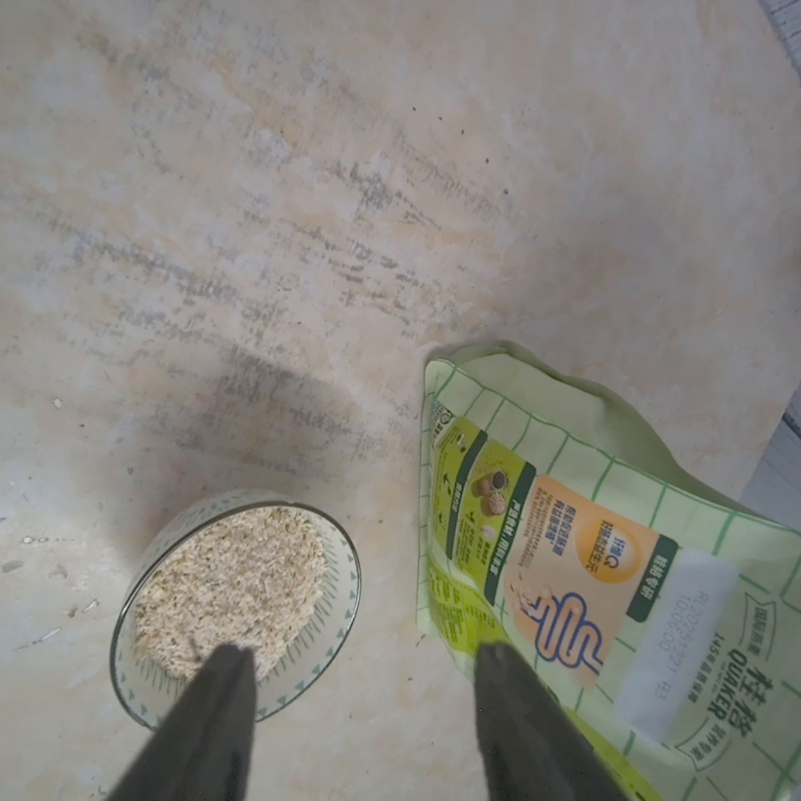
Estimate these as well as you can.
Q: The small white patterned ceramic bowl at pixel <148, 689> on the left side of the tool? Reply YES or NO.
A: YES.
Q: how far forward must the claw go to be level with the small white patterned ceramic bowl at pixel <148, 689>
A: 83 millimeters.
Q: In the gripper's camera frame: up or down to point at the small white patterned ceramic bowl at pixel <148, 689>?
A: That's a move down.
